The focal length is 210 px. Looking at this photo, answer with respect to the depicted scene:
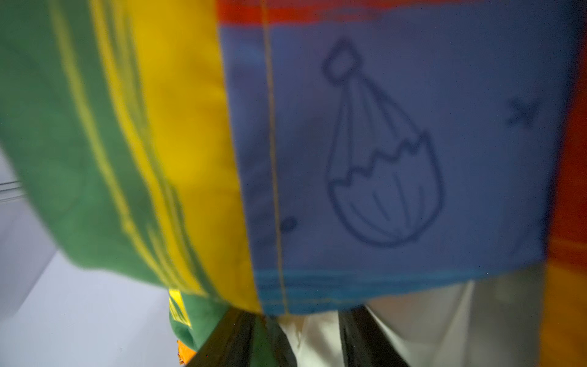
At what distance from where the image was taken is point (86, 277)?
0.530 m

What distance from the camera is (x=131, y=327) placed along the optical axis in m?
0.559

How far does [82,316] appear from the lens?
51.0 cm

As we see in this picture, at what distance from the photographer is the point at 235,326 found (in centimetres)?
6.7

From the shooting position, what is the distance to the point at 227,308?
91 millimetres

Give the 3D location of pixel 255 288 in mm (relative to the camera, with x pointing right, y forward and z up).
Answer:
(-22, 112, -57)

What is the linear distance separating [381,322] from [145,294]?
0.735 metres

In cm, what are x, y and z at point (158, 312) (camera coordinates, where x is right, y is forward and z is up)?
(-40.2, 60.2, -37.2)

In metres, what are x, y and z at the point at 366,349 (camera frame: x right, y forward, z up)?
(0.021, 0.060, -0.047)

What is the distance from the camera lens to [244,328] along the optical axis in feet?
0.234

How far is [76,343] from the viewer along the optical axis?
495 millimetres

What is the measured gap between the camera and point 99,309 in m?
0.530

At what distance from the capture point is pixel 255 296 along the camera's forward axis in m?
0.114
